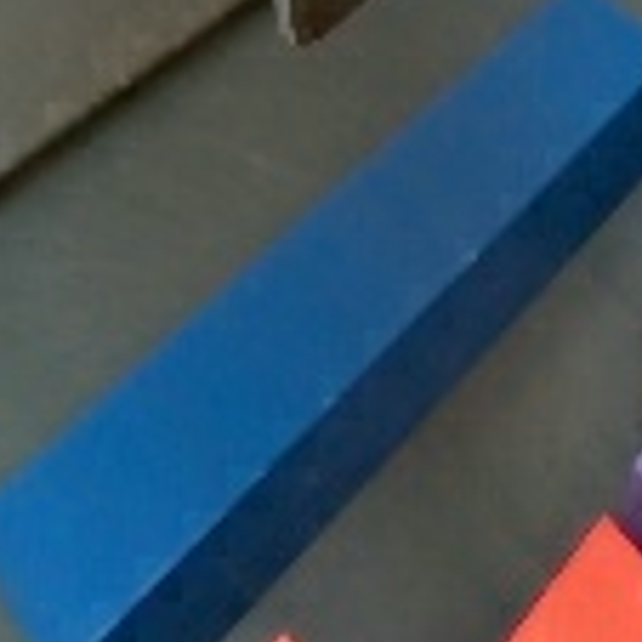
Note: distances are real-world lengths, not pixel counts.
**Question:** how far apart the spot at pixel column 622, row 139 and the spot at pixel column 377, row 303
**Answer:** 8.7 centimetres

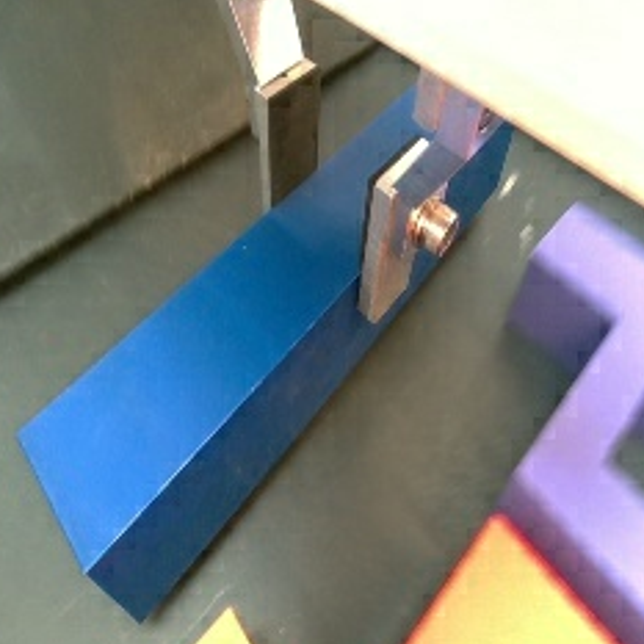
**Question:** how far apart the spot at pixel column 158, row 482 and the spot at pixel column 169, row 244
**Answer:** 11.4 centimetres

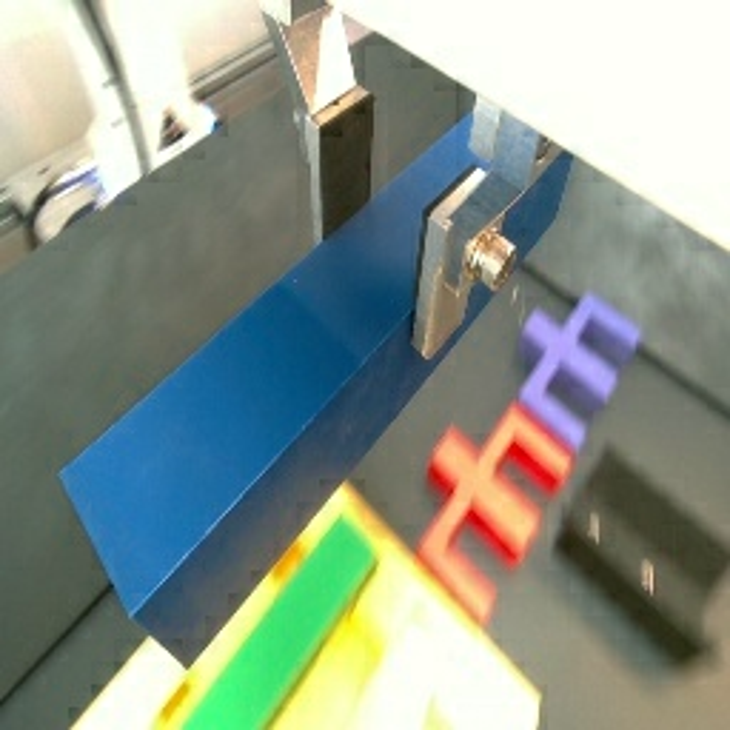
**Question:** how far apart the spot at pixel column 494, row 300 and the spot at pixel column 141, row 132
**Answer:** 44.2 centimetres

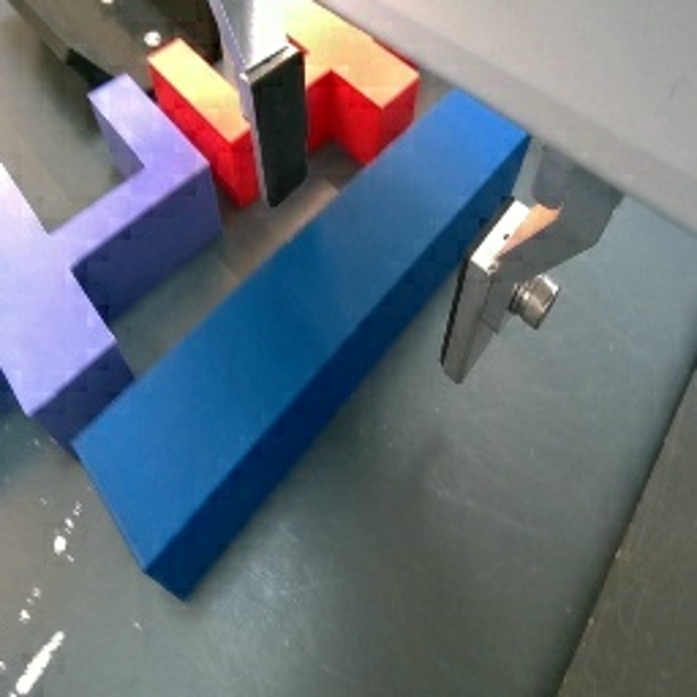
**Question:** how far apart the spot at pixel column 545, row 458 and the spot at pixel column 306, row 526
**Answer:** 9.3 centimetres

